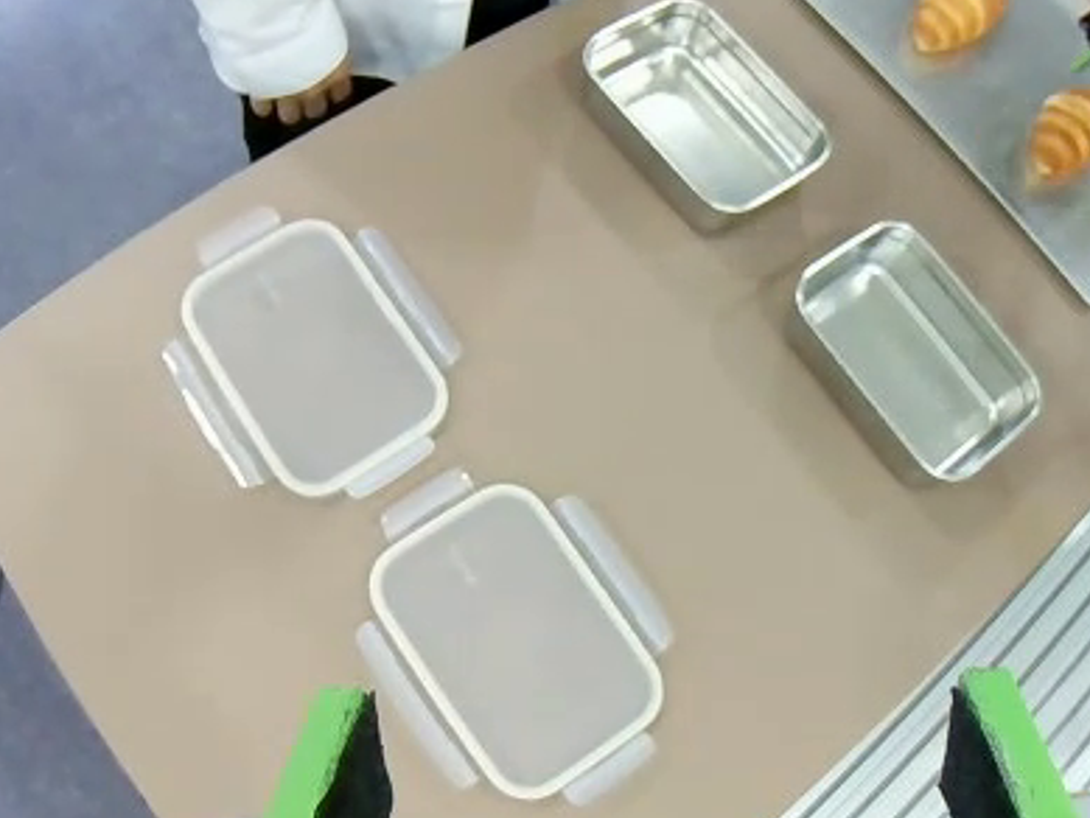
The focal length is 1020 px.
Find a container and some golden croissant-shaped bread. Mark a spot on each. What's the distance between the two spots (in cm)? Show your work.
Container: at (718, 135), depth ≈ 79.7 cm
Golden croissant-shaped bread: at (962, 4), depth ≈ 85.8 cm
Gap across the image ≈ 27.9 cm
Depth gap = 85.8 - 79.7 = 6.1 cm
Straight-line distance = √(gap across the image² + depth gap²) = √(27.9² + 6.1²) = 28.6 cm
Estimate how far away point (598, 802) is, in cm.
61.5
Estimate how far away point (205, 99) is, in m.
1.678
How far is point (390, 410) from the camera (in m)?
0.664
